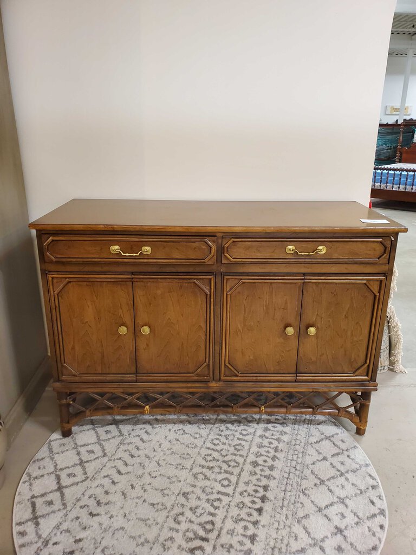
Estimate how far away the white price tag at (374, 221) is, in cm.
161.0
